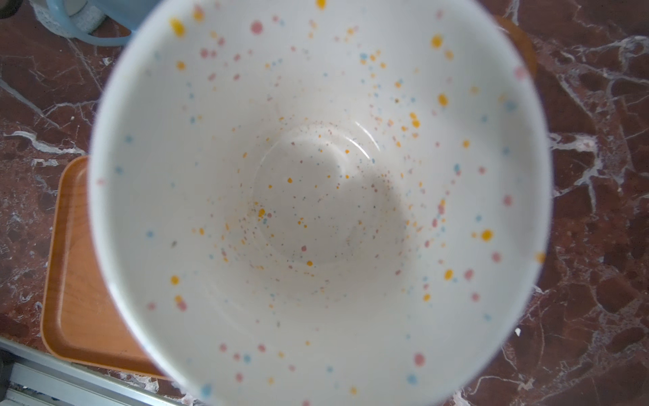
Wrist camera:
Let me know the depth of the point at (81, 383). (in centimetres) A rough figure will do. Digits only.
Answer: 28
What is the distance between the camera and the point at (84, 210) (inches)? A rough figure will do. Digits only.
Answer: 11
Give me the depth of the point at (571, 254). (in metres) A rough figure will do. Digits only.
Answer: 0.24
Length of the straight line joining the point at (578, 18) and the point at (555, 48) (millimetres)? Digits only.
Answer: 38
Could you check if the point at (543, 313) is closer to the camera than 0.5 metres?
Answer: yes
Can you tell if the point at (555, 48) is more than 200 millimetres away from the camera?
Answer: yes
